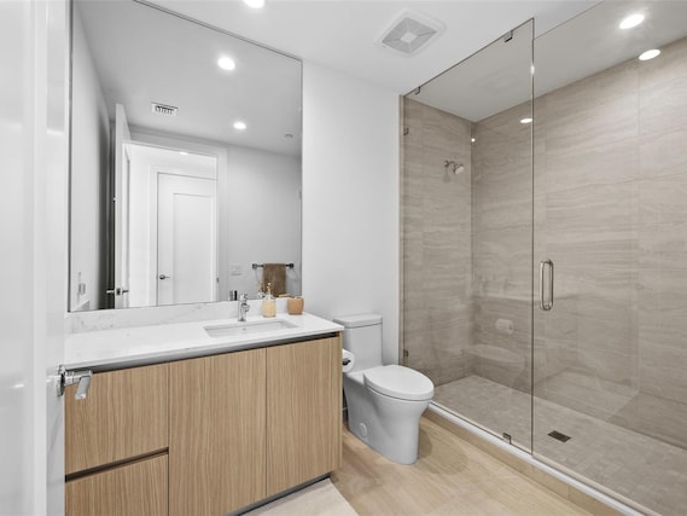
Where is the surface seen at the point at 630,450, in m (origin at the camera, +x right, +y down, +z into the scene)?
(1.62, 1.08, 1.83)

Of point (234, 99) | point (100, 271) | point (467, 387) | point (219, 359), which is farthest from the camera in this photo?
point (467, 387)

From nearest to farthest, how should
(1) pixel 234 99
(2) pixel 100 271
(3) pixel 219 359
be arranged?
(3) pixel 219 359, (2) pixel 100 271, (1) pixel 234 99

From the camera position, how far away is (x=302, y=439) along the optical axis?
1.63 m

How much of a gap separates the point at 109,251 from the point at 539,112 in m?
2.72

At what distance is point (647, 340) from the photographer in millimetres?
1903

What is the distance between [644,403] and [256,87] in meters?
3.03

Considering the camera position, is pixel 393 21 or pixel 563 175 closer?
pixel 393 21

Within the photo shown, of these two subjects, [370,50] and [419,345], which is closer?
[370,50]

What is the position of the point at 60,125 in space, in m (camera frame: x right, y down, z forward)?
(-0.61, -0.29, 0.74)

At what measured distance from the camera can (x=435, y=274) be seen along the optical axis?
8.84ft

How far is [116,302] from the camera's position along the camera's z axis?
1.73 meters

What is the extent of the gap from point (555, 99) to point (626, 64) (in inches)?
15.2

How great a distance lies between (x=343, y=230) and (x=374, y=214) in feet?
1.03

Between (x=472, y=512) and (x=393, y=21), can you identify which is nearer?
(x=472, y=512)

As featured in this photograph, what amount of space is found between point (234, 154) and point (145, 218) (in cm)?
62

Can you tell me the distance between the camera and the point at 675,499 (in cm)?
150

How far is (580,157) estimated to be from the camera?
85.7 inches

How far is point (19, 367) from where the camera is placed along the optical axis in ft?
1.44

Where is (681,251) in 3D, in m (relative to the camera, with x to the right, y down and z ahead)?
(1.77, -0.03, 1.70)

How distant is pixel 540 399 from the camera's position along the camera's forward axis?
2181 mm

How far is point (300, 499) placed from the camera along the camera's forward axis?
5.40 ft

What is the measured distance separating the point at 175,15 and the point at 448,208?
2.16 m
